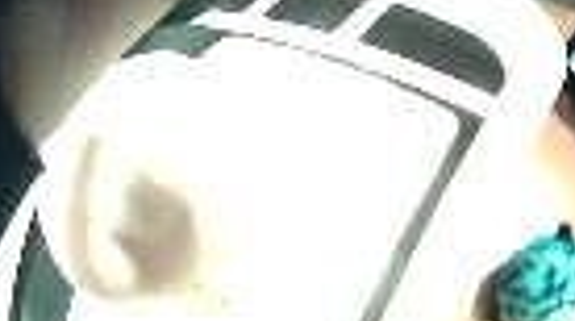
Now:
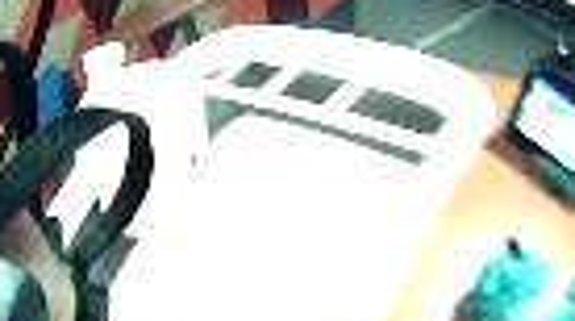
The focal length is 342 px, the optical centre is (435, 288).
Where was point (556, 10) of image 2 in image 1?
out of view
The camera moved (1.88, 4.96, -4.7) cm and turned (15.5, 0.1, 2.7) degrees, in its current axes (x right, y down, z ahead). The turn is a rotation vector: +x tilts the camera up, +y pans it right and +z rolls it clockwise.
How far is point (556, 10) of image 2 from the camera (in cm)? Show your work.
Same point in image 1: out of view, so can't triangulate
Depth ≈ 103.1 cm
